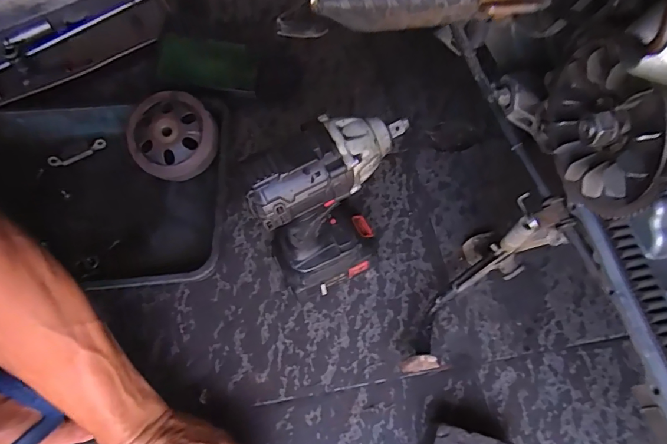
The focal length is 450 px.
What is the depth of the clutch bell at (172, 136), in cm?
60.0
